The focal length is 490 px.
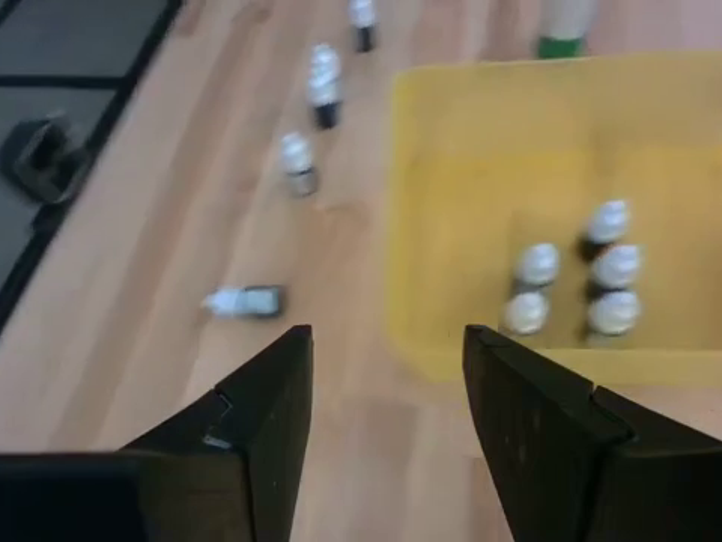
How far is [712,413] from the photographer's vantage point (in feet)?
0.819

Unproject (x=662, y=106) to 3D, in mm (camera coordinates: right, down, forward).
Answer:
(194, -106, 316)

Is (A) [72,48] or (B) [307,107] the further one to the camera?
(A) [72,48]

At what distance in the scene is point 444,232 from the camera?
31.8cm

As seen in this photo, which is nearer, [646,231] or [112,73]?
[646,231]

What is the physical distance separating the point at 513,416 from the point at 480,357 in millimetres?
18

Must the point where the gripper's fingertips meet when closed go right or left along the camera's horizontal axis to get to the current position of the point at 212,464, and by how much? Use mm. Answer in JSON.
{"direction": "left", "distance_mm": 23}

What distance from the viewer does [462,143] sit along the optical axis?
0.348 meters

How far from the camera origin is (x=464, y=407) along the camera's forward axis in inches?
10.39

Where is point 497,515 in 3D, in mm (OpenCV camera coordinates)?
(66, 118, 237)

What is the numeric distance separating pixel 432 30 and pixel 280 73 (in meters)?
0.136

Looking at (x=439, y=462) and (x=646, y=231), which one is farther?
(x=646, y=231)

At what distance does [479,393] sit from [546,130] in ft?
0.931

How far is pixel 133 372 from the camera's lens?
11.55 inches

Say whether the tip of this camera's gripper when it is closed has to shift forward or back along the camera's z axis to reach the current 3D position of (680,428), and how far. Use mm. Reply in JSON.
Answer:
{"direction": "back", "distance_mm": 44}

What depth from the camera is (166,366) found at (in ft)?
0.960

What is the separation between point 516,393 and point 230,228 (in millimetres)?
284

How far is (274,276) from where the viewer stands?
12.44 inches

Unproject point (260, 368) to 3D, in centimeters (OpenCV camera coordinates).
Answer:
(-1.7, 1.6, 8.2)

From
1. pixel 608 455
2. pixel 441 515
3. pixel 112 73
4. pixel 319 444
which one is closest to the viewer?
pixel 608 455

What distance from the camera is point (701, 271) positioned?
28.7 centimetres

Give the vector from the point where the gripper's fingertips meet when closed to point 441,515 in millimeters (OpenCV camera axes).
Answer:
(31, 102, 130)

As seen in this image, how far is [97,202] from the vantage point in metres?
0.363

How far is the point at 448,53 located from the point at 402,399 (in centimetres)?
28.9

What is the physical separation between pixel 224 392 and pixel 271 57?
0.412 meters

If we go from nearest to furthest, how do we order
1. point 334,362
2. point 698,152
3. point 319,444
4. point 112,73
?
1. point 319,444
2. point 334,362
3. point 698,152
4. point 112,73

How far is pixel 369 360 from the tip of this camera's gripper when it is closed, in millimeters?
176
